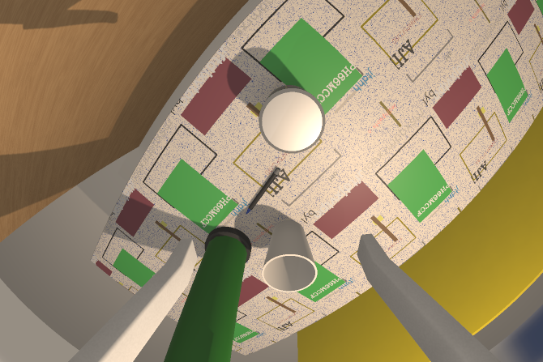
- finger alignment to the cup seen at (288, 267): 3 centimetres to the right, 24 centimetres down
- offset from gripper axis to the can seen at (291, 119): 2 centimetres to the right, 2 centimetres up
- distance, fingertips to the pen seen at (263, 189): 31 centimetres
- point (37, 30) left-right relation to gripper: Left
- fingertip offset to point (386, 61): 17 centimetres to the right, 10 centimetres up, 29 centimetres forward
